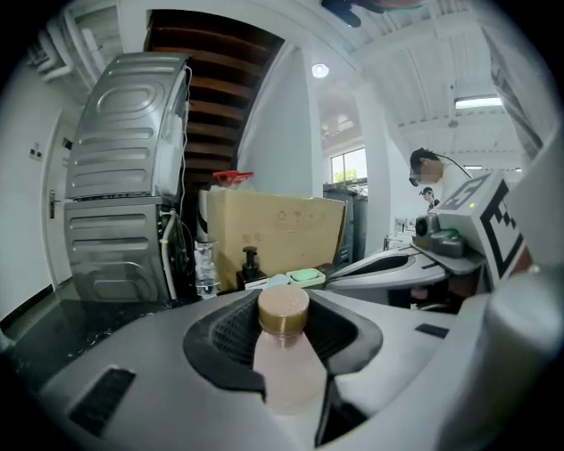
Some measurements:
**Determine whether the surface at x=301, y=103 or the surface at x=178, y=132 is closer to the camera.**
The surface at x=178, y=132

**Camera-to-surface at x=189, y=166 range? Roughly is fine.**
~160 cm

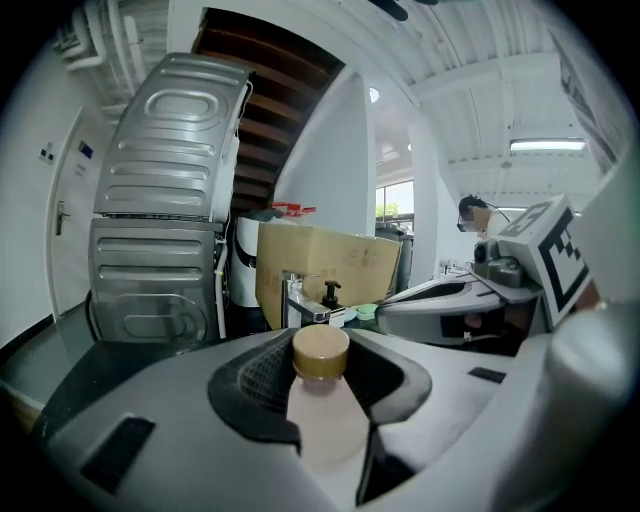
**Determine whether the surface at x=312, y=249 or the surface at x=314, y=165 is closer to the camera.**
The surface at x=312, y=249

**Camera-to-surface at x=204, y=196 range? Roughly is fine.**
~44 cm

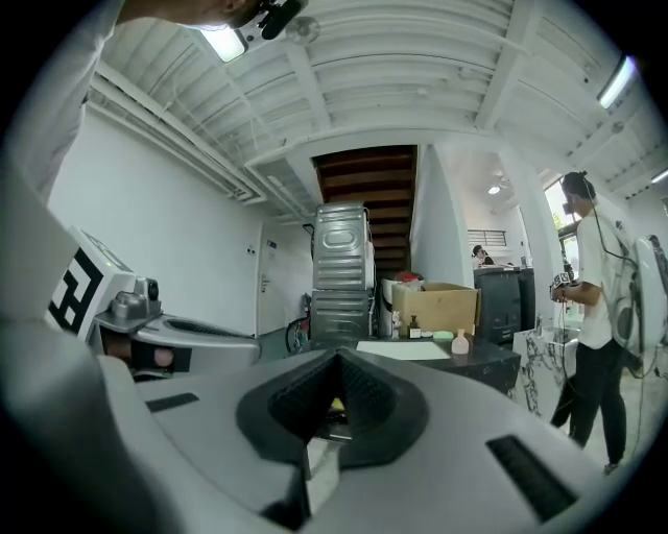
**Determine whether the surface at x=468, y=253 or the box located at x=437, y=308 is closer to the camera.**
The box located at x=437, y=308

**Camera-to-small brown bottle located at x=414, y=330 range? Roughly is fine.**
~86 cm

